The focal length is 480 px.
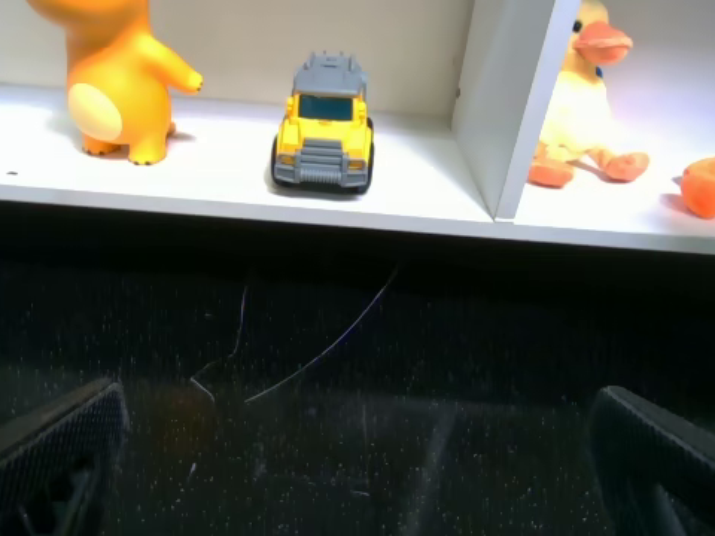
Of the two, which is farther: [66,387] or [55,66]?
[55,66]

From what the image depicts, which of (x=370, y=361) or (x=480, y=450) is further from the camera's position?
(x=370, y=361)

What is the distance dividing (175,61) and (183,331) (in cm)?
17.7

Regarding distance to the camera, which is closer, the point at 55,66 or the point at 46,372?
the point at 46,372

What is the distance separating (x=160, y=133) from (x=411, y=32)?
0.747 ft

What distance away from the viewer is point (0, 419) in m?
0.252

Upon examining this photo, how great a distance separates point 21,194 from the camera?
0.285 meters

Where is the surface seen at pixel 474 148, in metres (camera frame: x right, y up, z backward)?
(0.083, 0.086, -0.351)

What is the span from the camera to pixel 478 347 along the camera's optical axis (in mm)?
341

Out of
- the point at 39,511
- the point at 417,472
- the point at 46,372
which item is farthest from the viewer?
the point at 46,372

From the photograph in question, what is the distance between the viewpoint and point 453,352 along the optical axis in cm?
33.4

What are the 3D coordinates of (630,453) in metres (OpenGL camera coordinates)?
(0.047, -0.032, -0.085)

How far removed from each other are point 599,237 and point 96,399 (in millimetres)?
297

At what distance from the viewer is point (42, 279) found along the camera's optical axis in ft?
1.157

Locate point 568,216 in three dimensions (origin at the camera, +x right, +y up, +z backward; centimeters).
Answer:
(13.4, 3.3, -31.7)

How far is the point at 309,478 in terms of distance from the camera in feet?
0.806

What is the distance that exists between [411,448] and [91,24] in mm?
300

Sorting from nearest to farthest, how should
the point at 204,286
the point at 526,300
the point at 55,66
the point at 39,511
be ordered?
1. the point at 39,511
2. the point at 204,286
3. the point at 526,300
4. the point at 55,66

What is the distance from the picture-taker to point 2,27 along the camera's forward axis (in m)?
0.410

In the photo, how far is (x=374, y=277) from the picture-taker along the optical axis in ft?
1.295

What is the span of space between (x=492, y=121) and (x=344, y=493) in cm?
24.0

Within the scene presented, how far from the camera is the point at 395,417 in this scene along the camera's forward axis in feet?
0.931

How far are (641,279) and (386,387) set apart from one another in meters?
0.273
